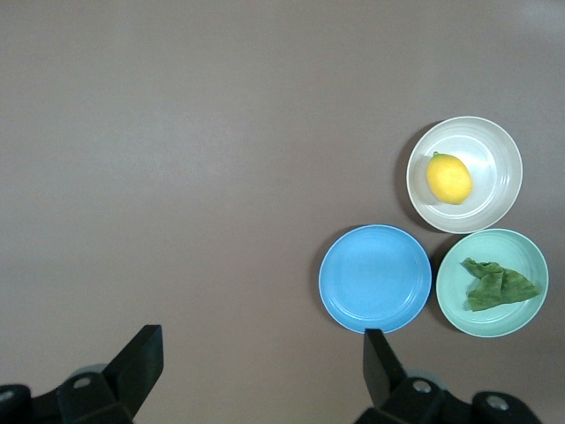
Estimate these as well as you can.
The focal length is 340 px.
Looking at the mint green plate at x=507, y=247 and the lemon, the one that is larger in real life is the mint green plate.
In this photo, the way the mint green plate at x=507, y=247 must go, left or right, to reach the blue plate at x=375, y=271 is left.
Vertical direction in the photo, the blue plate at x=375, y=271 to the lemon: up.
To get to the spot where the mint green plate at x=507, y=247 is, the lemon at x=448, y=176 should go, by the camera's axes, 14 cm to the right, 12 cm down and 6 cm forward.
